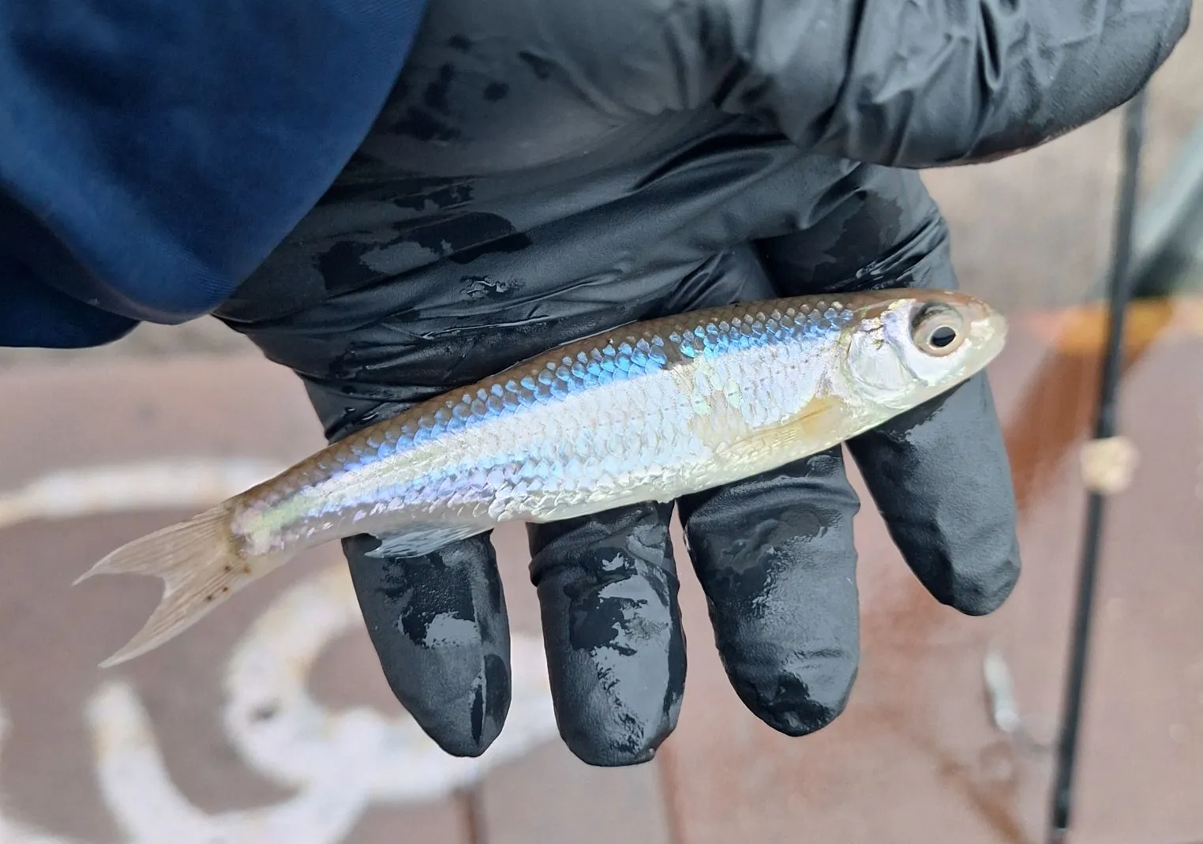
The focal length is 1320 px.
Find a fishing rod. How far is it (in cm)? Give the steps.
Pixel: (1095, 493)
Endpoints: (1058, 842), (1143, 89)
Apparent size = √((1143 - 1058)² + (842 - 89)²) = 758 px
True size ≈ 20.0 cm
Depth = focal length × true size / apparent size = 1320 × 20.0 / 758 = 34.8 cm
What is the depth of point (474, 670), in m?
0.276
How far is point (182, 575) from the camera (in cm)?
27.3
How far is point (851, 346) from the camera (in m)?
0.276
